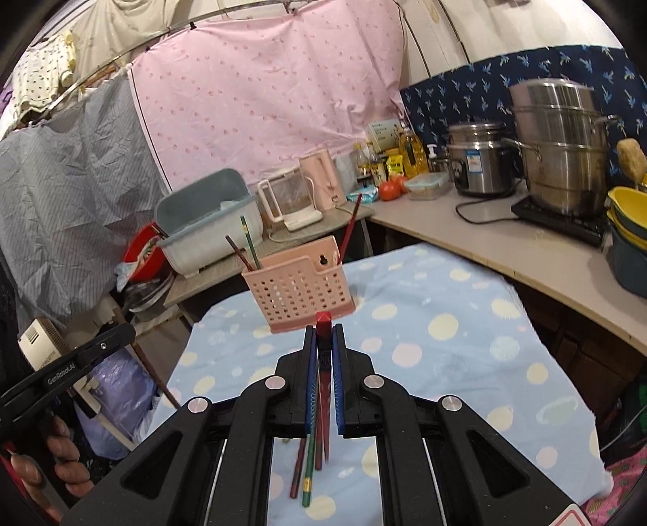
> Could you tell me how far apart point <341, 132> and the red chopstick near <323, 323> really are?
~1236 millimetres
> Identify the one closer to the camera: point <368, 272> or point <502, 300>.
Point <502, 300>
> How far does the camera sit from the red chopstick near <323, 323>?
~114 millimetres
